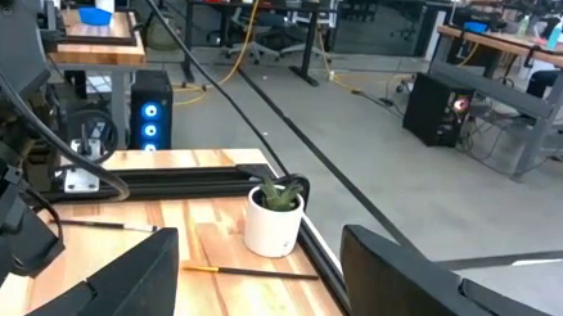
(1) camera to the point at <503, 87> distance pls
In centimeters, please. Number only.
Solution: 321.0
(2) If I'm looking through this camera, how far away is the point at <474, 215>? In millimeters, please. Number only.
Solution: 2581
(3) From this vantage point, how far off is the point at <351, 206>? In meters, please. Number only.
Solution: 2.439
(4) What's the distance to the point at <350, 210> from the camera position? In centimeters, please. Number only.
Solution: 240.8
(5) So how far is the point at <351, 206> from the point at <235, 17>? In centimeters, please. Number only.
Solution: 315.2
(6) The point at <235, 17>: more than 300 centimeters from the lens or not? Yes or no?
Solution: Yes
